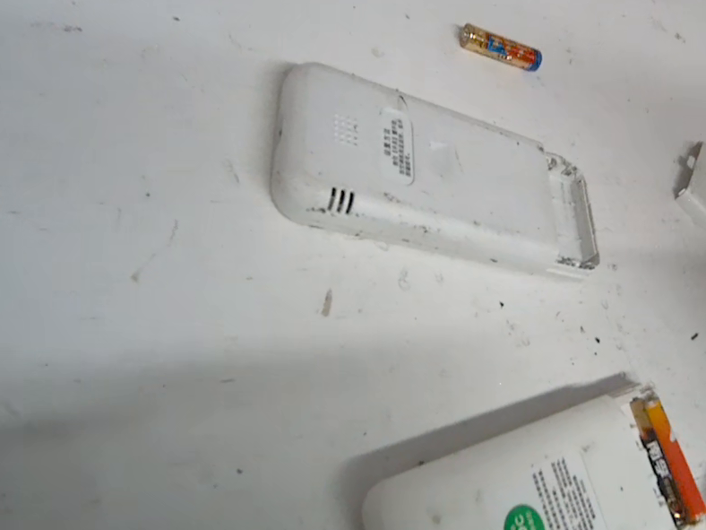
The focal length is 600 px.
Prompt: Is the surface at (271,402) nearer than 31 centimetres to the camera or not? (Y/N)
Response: Y.

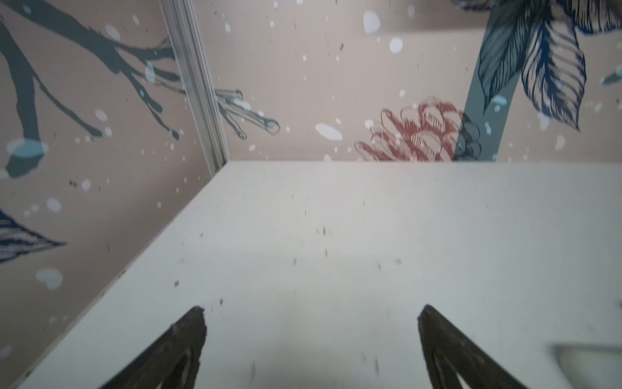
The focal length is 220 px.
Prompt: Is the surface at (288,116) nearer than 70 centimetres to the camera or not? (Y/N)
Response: Y.

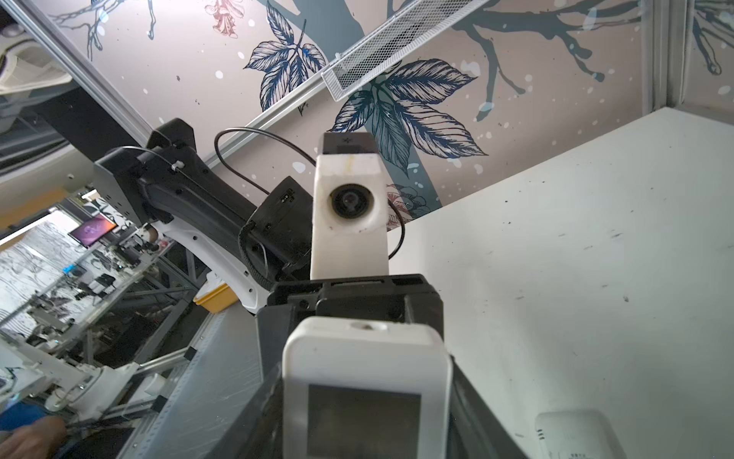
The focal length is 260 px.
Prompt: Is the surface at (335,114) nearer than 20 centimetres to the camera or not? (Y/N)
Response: N.

